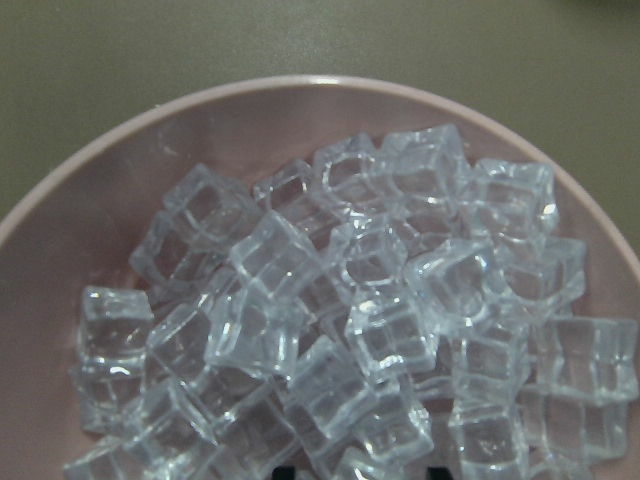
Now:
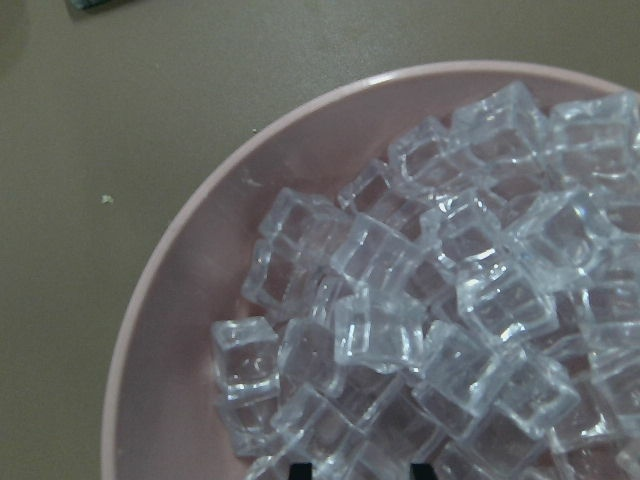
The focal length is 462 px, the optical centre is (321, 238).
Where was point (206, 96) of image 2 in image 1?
[114, 49]
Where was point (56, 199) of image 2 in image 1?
out of view
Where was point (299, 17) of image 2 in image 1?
out of view
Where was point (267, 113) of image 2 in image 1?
[181, 83]
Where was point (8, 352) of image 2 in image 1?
out of view
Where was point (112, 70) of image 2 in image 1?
out of view
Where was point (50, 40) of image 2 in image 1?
out of view
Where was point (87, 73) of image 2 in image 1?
out of view
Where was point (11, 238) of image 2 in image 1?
out of view
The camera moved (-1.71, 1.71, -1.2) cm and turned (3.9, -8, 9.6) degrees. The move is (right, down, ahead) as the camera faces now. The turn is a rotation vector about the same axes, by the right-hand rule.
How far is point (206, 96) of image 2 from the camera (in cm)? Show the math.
Same point in image 1: (114, 49)
Lens distortion: small
Without the rotation = (114, 49) rotated by (-3.9, 8, -9.6) degrees = (167, 122)
Disparity in x = 167 - 206 = -39 px
Pixels from centre = 167 - 321 = -154 px
Depth = (focal length × move right - pixels from centre × move ahead) / disparity = (462 × (-1.71) - (-154) × (-1.2)) / (-39) = (-790.02 - 184.8) / (-39) = -974.82 / (-39) = 25.0 cm
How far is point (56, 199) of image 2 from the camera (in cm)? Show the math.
Same point in image 1: out of view, so can't triangulate
Estimated depth ≈ 24.2 cm
